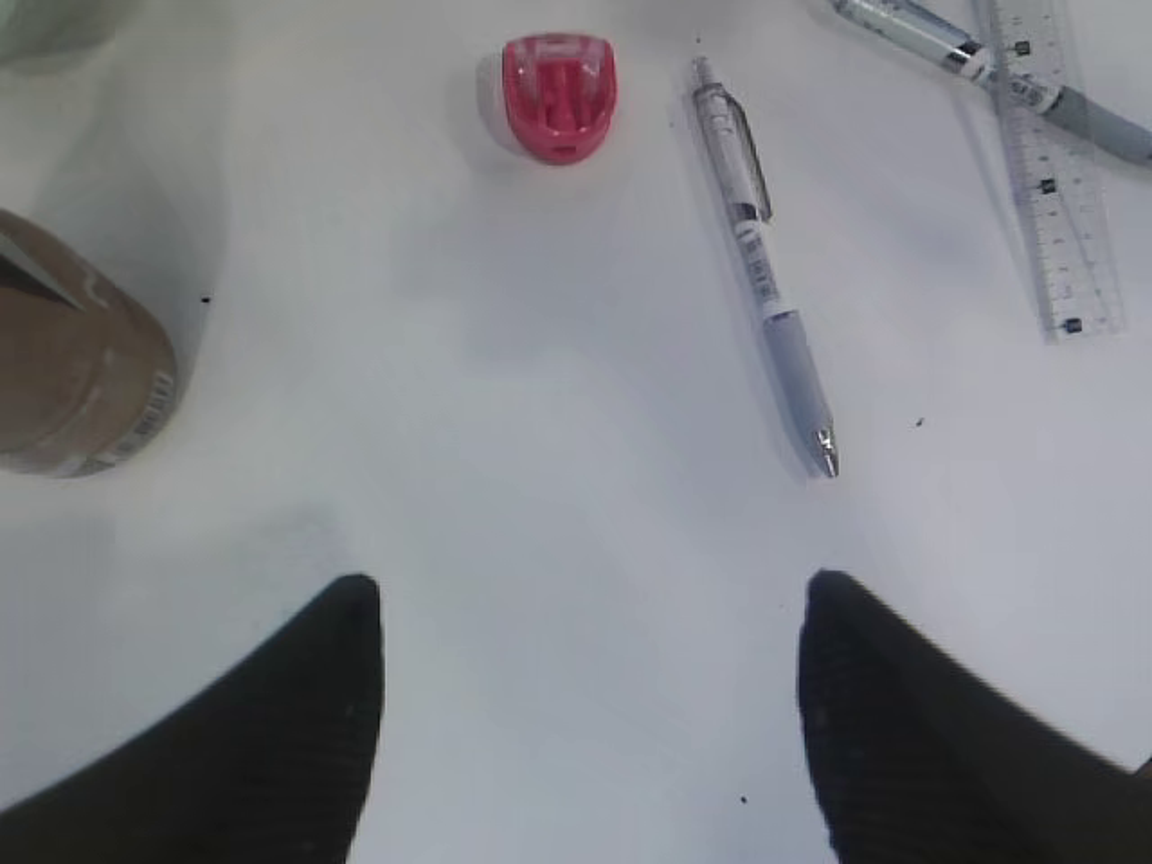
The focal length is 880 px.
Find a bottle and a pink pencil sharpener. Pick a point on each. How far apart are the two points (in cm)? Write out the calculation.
Bottle: at (85, 359), depth ~ 21.0 cm
Pink pencil sharpener: at (558, 72), depth ~ 28.9 cm
Gap across the image ~ 14.6 cm
Depth gap = 28.9 - 21.0 = 7.9 cm
Distance = sqrt(gap across the image**2 + depth gap**2) = sqrt(14.6**2 + 7.9**2) = 16.6 cm
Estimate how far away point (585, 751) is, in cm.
26.9
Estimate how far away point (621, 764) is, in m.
0.270
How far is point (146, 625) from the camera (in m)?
0.262
